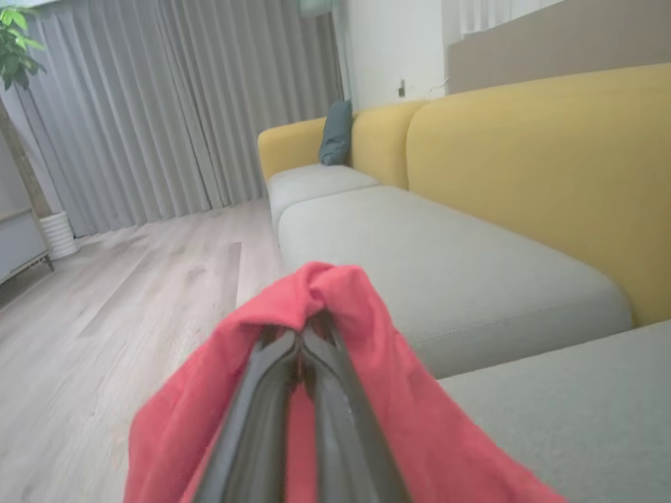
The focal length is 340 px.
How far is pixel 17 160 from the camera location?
240.8cm

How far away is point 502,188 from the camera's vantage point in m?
0.989

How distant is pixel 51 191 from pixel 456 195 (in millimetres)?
3752

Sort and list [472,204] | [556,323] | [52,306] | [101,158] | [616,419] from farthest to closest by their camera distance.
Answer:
[101,158] > [52,306] > [472,204] > [556,323] > [616,419]

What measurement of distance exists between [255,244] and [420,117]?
1.283m

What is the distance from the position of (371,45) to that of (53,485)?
9.611 ft

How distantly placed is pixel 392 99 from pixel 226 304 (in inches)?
69.84

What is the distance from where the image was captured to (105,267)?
7.475ft

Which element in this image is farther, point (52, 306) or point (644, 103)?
point (52, 306)

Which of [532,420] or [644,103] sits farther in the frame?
[644,103]

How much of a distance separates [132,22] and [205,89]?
830 millimetres

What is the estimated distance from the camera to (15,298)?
1.965 m

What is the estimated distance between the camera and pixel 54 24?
9.112 feet

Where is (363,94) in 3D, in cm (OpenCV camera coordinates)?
(22.3, -130.5, 292.5)

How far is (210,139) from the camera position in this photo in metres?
3.413

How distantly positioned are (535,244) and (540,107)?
32.0cm

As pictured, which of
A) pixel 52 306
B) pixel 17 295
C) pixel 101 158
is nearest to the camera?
pixel 52 306

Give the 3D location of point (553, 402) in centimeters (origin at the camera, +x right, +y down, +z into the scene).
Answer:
(23.0, 16.0, 37.3)

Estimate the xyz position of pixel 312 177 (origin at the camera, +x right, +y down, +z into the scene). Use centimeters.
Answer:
(-13.9, -42.7, 199.5)

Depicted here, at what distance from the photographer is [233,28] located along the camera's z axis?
3.163 meters

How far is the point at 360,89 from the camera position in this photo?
9.734ft

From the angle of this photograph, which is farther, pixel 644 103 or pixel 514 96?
pixel 514 96

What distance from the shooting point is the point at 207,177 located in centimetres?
351.3
